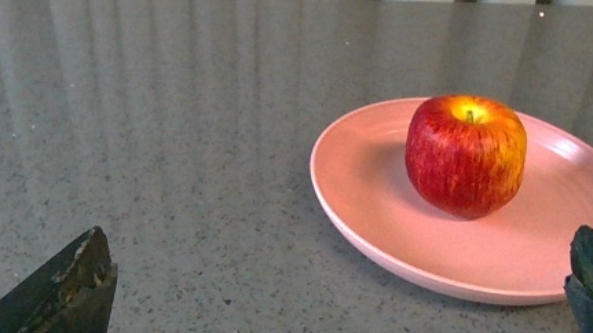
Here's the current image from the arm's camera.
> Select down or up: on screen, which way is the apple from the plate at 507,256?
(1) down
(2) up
(2) up
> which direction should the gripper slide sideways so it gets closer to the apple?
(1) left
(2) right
(2) right
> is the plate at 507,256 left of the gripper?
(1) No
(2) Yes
(1) No
